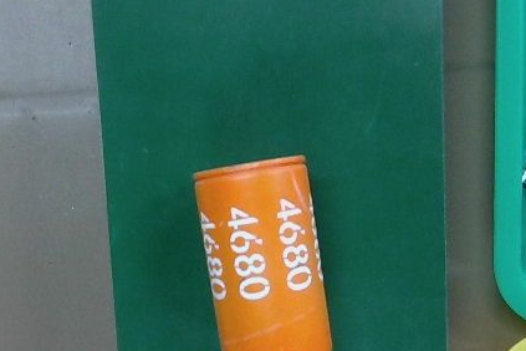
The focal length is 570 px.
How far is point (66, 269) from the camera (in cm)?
32.6
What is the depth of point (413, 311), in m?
0.258
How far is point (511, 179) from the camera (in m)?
0.300
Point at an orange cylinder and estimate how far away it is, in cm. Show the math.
Pixel: (256, 204)
Edges: (209, 276), (320, 259)
Apparent size = √((320 − 209)² + (276 − 259)²) = 112 px
Actual size ≈ 4.6 cm
Depth = focal length × actual size / apparent size = 570 × 4.6 / 112 = 23.4 cm
